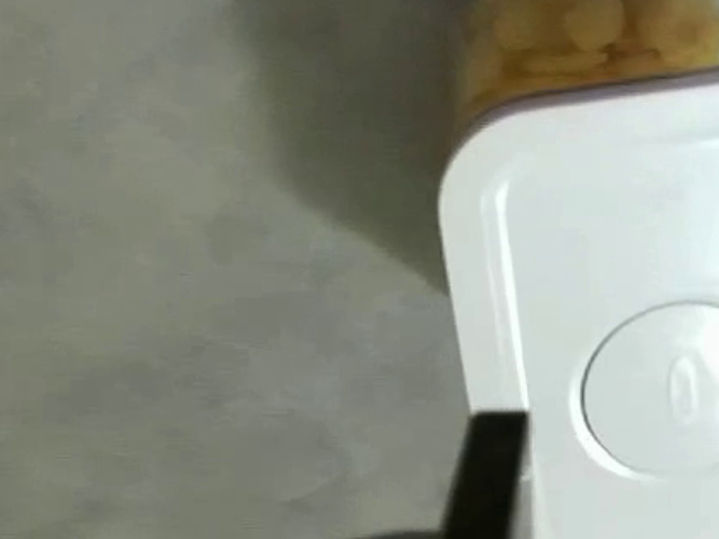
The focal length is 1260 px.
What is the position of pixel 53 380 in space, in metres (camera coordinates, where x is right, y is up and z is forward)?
(-0.110, -0.042, 0.508)

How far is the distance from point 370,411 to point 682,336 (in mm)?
221

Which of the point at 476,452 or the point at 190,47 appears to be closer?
the point at 476,452

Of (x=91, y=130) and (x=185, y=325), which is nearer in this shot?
(x=91, y=130)

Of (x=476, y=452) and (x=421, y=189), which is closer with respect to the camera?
(x=476, y=452)

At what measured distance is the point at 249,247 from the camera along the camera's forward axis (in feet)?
1.57

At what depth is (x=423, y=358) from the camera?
49.6cm

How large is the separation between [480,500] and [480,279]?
0.548 feet

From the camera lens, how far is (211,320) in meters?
0.49

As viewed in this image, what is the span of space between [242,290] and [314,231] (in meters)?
0.04

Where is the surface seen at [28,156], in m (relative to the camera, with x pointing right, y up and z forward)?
(-0.109, 0.038, 0.466)

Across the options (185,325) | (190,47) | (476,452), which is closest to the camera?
(476,452)

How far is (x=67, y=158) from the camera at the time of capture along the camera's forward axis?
1.530 feet

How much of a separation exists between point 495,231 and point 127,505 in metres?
0.29

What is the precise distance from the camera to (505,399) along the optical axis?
30.9cm

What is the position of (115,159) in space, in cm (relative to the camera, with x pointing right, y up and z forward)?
(-8.1, 3.7, 46.5)

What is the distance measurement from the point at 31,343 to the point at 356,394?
0.387ft

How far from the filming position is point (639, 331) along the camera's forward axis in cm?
30.3

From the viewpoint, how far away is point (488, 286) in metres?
0.30

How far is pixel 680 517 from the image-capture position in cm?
32.6

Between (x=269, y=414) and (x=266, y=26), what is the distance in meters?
0.15

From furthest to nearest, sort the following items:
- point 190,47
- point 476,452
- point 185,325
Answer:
point 185,325 > point 190,47 > point 476,452

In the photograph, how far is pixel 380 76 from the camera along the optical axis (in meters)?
0.45
